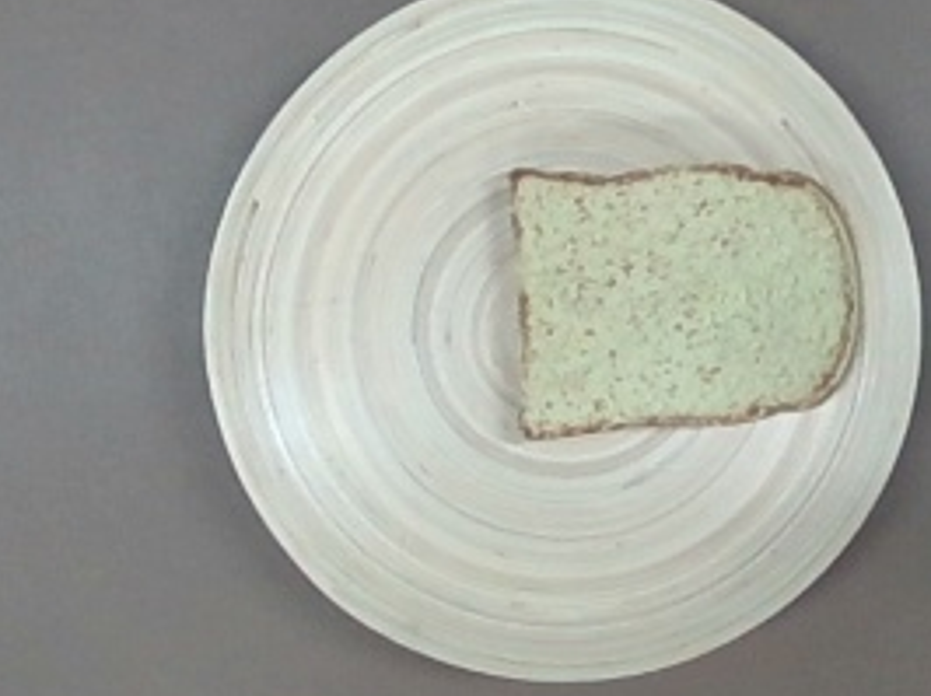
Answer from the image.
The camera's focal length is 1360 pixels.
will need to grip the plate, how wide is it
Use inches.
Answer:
Approximately 11.9 inches.
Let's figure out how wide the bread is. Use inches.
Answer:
roughly 5.6 inches
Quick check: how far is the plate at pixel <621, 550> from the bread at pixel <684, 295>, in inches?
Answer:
~4.6 inches
